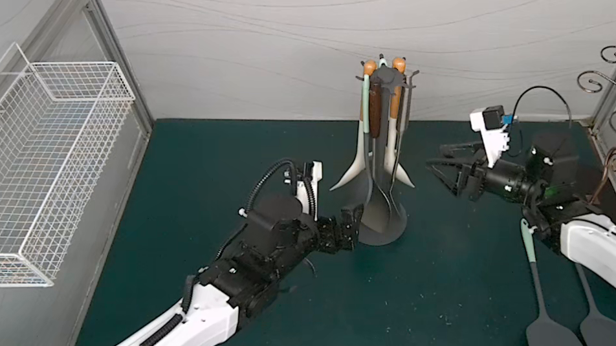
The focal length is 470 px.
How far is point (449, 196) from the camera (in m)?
0.77
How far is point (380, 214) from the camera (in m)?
0.92
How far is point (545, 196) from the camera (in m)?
0.69
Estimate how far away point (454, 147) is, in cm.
83.4
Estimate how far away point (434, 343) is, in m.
0.87
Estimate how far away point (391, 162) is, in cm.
92.3
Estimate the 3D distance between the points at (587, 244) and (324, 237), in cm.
36.0
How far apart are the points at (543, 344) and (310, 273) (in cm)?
44.8
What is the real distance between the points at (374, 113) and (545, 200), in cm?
29.0
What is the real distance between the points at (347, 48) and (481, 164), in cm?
49.6
